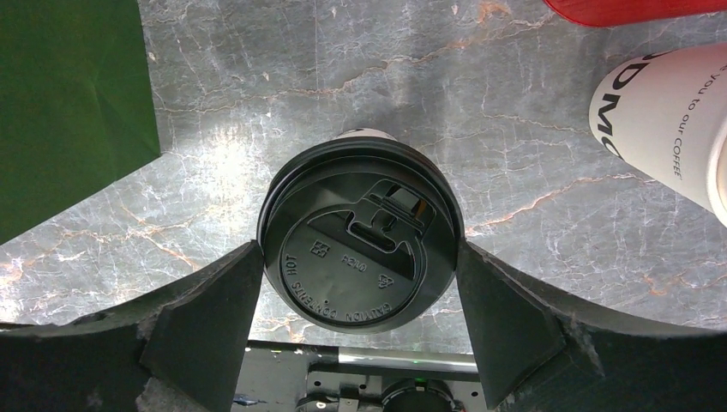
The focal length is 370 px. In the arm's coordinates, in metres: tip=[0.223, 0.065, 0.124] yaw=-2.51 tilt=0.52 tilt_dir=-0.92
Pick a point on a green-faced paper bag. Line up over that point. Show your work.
Green-faced paper bag: pixel (79, 137)
Going straight down, the gripper lands at: (357, 248)
Offset right in the picture ≈ -0.137 m
Offset up in the picture ≈ 0.037 m
Picture right, in the arm's axes = (cos(yaw), sin(yaw)) = (cos(-2.51), sin(-2.51)) = (-0.807, -0.590)
Picture up, in the arm's axes = (-sin(yaw), cos(yaw)) = (0.590, -0.807)
Move = offset right * picture right + offset up * picture up = -0.137 * (-0.807, -0.590) + 0.037 * (0.590, -0.807) = (0.132, 0.051) m
Goal = tip + move = (0.223, 0.065) + (0.132, 0.051) = (0.355, 0.116) m
Length of the move = sqrt(0.132^2 + 0.051^2) = 0.142 m
Lined up to begin with (within 0.02 m)? 0.142 >= 0.02, so no
